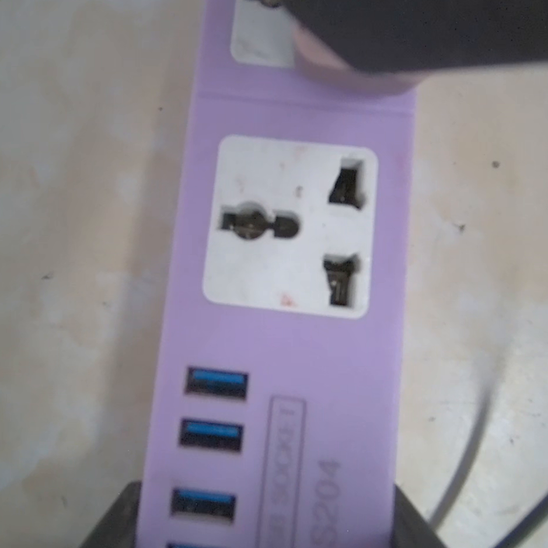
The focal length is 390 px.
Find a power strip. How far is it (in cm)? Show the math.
Position in the image: (282, 335)
Endpoints: (172, 246), (406, 265)
Span in pixels = √((406 − 172)² + (265 − 246)²) = 235 px
True span ≈ 4.4 cm
Distance = focal length × true span / span in pixels = 390 × 4.4 / 235 = 7.3 cm
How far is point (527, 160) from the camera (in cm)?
10.4
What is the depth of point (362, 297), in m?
0.07
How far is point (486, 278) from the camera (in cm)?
10.1
